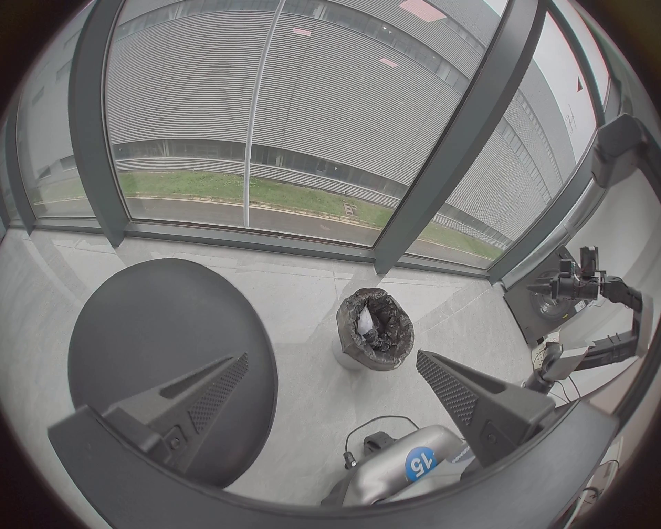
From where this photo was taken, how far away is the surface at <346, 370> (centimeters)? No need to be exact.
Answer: Depth: 56 cm.
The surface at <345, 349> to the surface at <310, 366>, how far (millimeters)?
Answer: Roughly 230 mm.
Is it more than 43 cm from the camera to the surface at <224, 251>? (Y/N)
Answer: Y.
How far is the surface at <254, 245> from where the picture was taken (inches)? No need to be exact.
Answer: Approximately 31 in.
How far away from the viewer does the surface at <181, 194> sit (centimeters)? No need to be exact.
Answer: Approximately 66 cm.
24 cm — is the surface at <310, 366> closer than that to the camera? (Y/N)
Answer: N.
